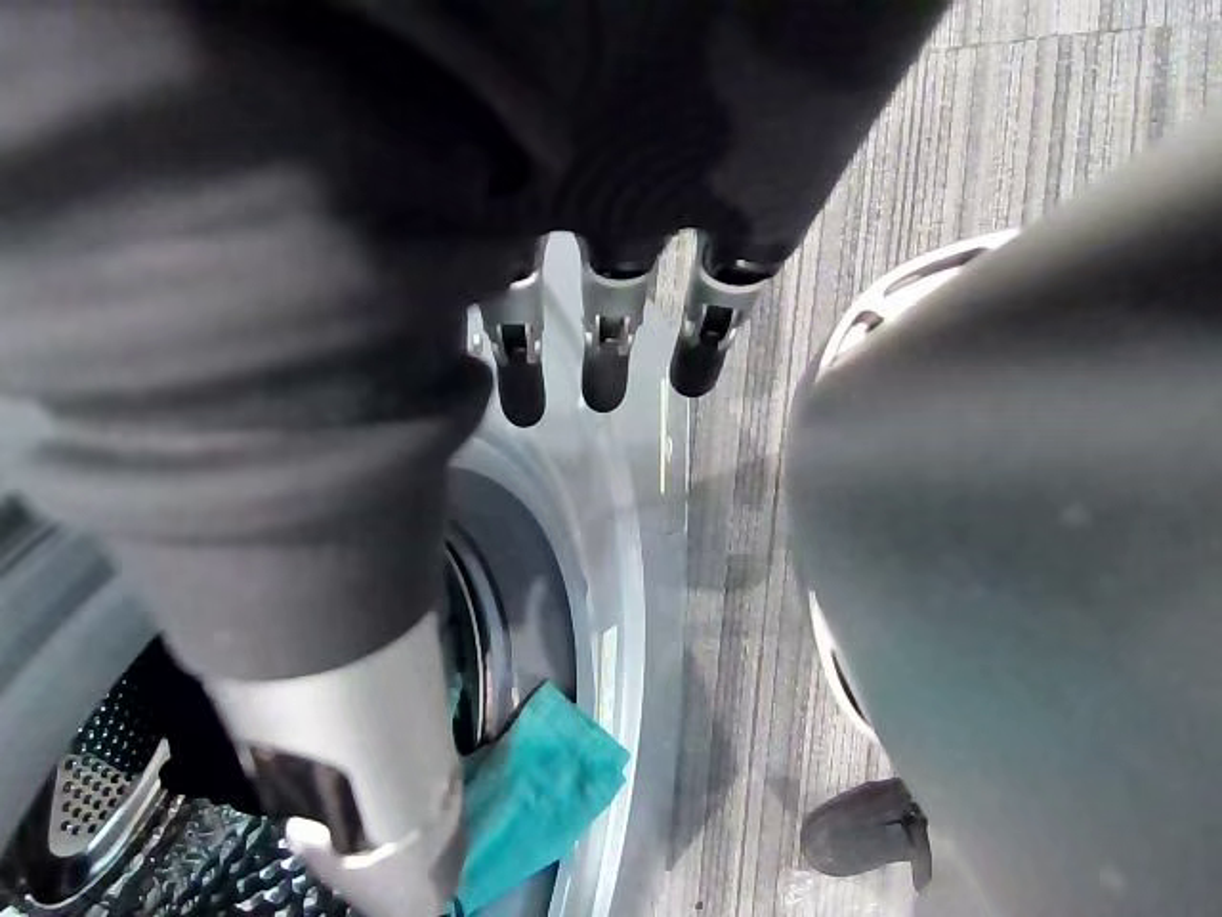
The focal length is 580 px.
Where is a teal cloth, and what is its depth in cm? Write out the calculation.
Pixel: (541, 784)
Opposite edges: (469, 757), (566, 854)
Span in the image = sqrt((566 - 469)**2 + (854 - 757)**2) = 137 px
Actual span ~ 8.0 cm
Depth = focal length * actual span / span in the image = 580 * 8.0 / 137 = 33.9 cm
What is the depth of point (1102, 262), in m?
0.070
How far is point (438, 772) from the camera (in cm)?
7.1
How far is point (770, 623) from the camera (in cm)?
56.1
